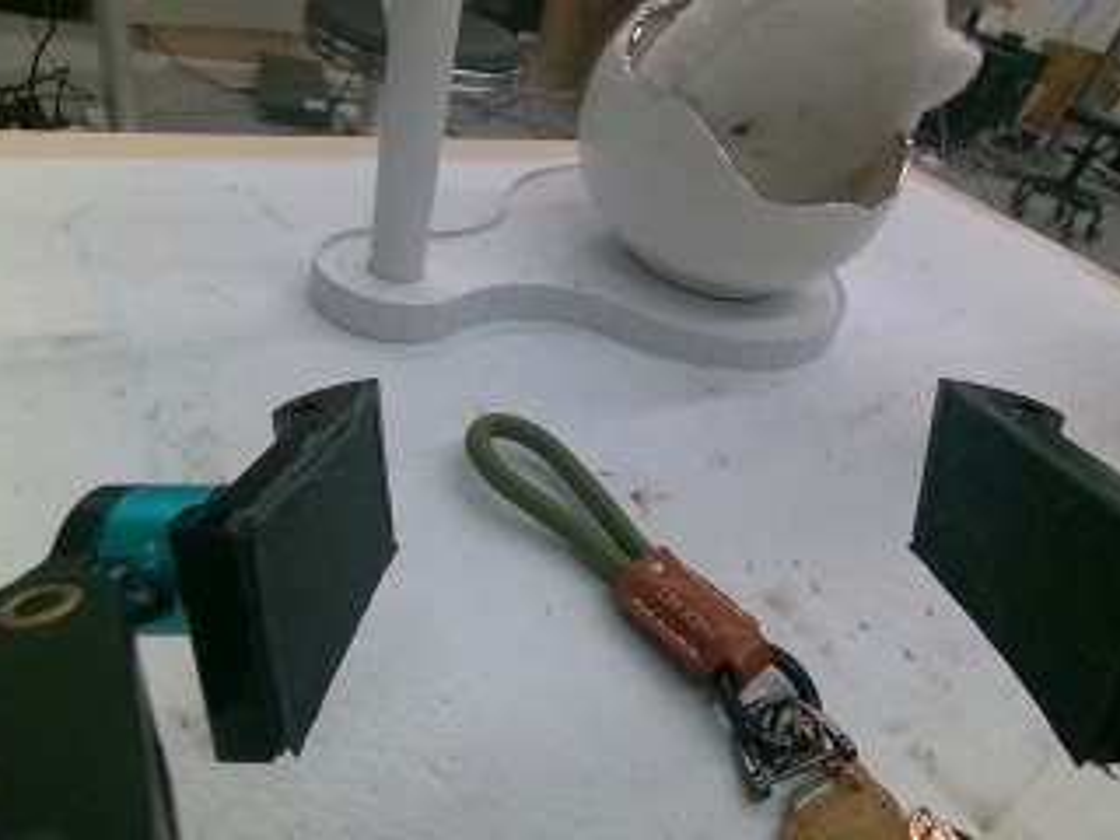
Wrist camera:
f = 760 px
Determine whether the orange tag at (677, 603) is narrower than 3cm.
Yep.
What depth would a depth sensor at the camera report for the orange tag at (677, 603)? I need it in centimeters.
The orange tag at (677, 603) lies at roughly 18.7cm from the camera.
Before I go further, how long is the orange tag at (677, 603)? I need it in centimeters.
The real-world length of the orange tag at (677, 603) comes to approximately 3.9cm.
